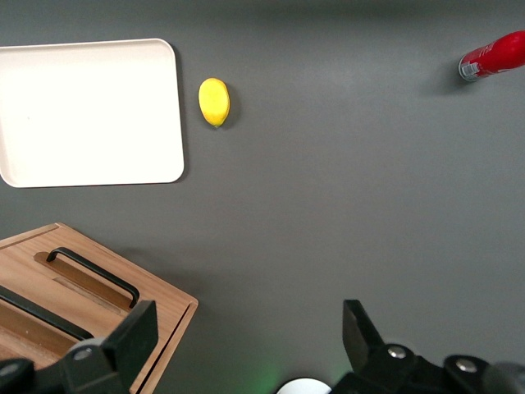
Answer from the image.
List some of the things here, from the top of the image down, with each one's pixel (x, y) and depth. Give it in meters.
- red spray can: [507, 52], 0.454 m
- yellow lemon: [213, 94], 0.568 m
- white tray: [100, 112], 0.610 m
- wooden box: [64, 287], 0.508 m

